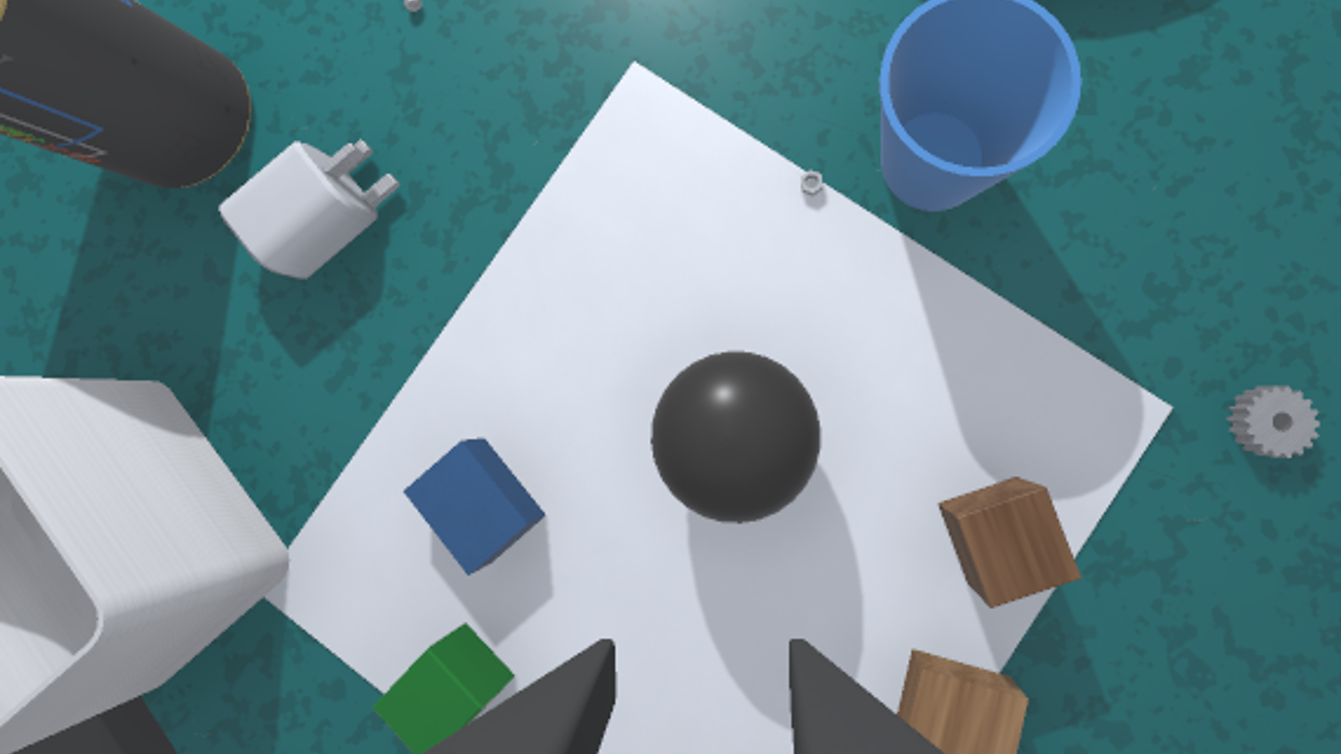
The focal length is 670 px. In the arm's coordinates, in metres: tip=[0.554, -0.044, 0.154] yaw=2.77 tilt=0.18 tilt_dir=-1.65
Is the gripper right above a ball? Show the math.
Ball: at (736, 438)
Where the gripper would land: (753, 519)
Gap right in the picture ≈ -0.005 m
Gap up in the picture ≈ 0.032 m
Picture right, in the arm's axes = (cos(yaw), sin(yaw)) = (cos(2.77), sin(2.77)) = (-0.932, 0.363)
Picture up, in the arm's axes = (-sin(yaw), cos(yaw)) = (-0.363, -0.932)
Move = gap right · picture right + gap up · picture up = -0.005 · (-0.932, 0.363) + 0.032 · (-0.363, -0.932) = (-0.007, -0.032) m
Target = tip + move = (0.554, -0.044) + (-0.007, -0.032) = (0.547, -0.076) m
Distance to move = √((-0.007)² + (-0.032)²) = 0.033 m
Lined up (within 0.02 m)? 0.033 ≥ 0.02, so no
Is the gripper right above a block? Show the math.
Block: at (473, 503)
Where the gripper would land: (753, 519)
Gap right in the picture ≈ -0.121 m
Gap up in the picture ≈ 0.002 m
Picture right, in the arm's axes = (cos(yaw), sin(yaw)) = (cos(2.77), sin(2.77)) = (-0.932, 0.363)
Picture up, in the arm's axes = (-sin(yaw), cos(yaw)) = (-0.363, -0.932)
Move = gap right · picture right + gap up · picture up = -0.121 · (-0.932, 0.363) + 0.002 · (-0.363, -0.932) = (0.112, -0.046) m
Target = tip + move = (0.554, -0.044) + (0.112, -0.046) = (0.666, -0.090) m
Distance to move = √(0.112² + (-0.046)²) = 0.121 m
Lined up (within 0.02 m)? 0.121 ≥ 0.02, so no
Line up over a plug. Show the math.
Plug: at (304, 207)
Where the gripper would land: (753, 519)
Gap right in the picture ≈ -0.197 m
Gap up in the picture ≈ 0.130 m
Picture right, in the arm's axes = (cos(yaw), sin(yaw)) = (cos(2.77), sin(2.77)) = (-0.932, 0.363)
Picture up, in the arm's axes = (-sin(yaw), cos(yaw)) = (-0.363, -0.932)
Move = gap right · picture right + gap up · picture up = -0.197 · (-0.932, 0.363) + 0.130 · (-0.363, -0.932) = (0.136, -0.193) m
Target = tip + move = (0.554, -0.044) + (0.136, -0.193) = (0.690, -0.237) m
Distance to move = √(0.136² + (-0.193)²) = 0.236 m
Lined up before the move (within 0.02 m)? 0.236 ≥ 0.02, so no
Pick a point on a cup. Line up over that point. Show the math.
Cup: at (973, 95)
Where the gripper would land: (753, 519)
Gap right in the picture ≈ 0.093 m
Gap up in the picture ≈ 0.175 m
Picture right, in the arm's axes = (cos(yaw), sin(yaw)) = (cos(2.77), sin(2.77)) = (-0.932, 0.363)
Picture up, in the arm's axes = (-sin(yaw), cos(yaw)) = (-0.363, -0.932)
Move = gap right · picture right + gap up · picture up = 0.093 · (-0.932, 0.363) + 0.175 · (-0.363, -0.932) = (-0.150, -0.129) m
Target = tip + move = (0.554, -0.044) + (-0.150, -0.129) = (0.404, -0.173) m
Distance to move = √((-0.150)² + (-0.129)²) = 0.198 m
Lined up before the move (within 0.02 m)? 0.198 ≥ 0.02, so no
